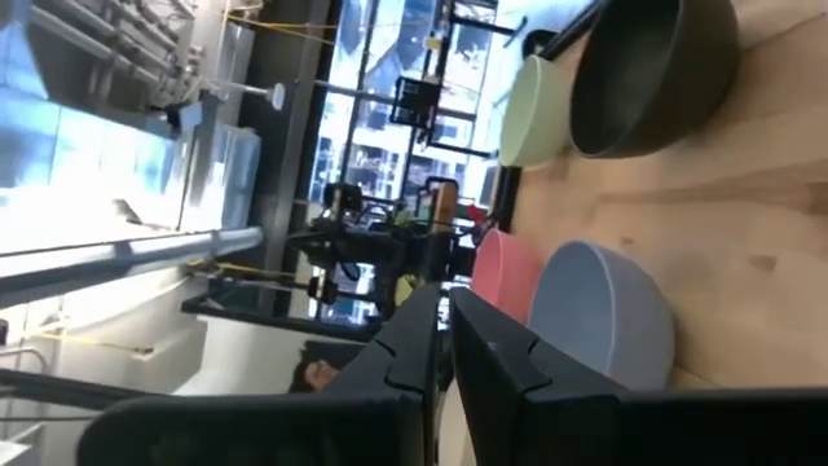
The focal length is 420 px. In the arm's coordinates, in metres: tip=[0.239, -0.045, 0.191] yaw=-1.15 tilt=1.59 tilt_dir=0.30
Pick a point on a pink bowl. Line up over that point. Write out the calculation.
Pink bowl: pixel (507, 269)
Spot straight below the gripper: right of the picture
Gap right in the picture ≈ -0.104 m
Gap up in the picture ≈ 0.405 m
Picture right, in the arm's axes = (cos(yaw), sin(yaw)) = (cos(-1.15), sin(-1.15)) = (0.408, -0.913)
Picture up, in the arm's axes = (-sin(yaw), cos(yaw)) = (0.913, 0.408)
Move = gap right × picture right + gap up × picture up = -0.104 × (0.408, -0.913) + 0.405 × (0.913, 0.408) = (0.327, 0.260) m
Goal = tip + move = (0.239, -0.045) + (0.327, 0.260) = (0.566, 0.215) m
Distance to move = √(0.327² + 0.260²) = 0.418 m
Lined up before moving (within 0.02 m)? 0.418 ≥ 0.02, so no
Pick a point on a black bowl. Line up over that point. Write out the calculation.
Black bowl: pixel (637, 77)
Spot straight below the gripper: right of the picture
Gap right in the picture ≈ 0.127 m (measured in the arm's xy plane; from this camera angle, the point appears left of the landing spot)
Gap up in the picture ≈ 0.293 m
Picture right, in the arm's axes = (cos(yaw), sin(yaw)) = (cos(-1.15), sin(-1.15)) = (0.408, -0.913)
Picture up, in the arm's axes = (-sin(yaw), cos(yaw)) = (0.913, 0.408)
Move = gap right × picture right + gap up × picture up = 0.127 × (0.408, -0.913) + 0.293 × (0.913, 0.408) = (0.319, 0.004) m
Goal = tip + move = (0.239, -0.045) + (0.319, 0.004) = (0.558, -0.041) m
Distance to move = √(0.319² + 0.004²) = 0.319 m
Lined up before moving (within 0.02 m)? 0.319 ≥ 0.02, so no
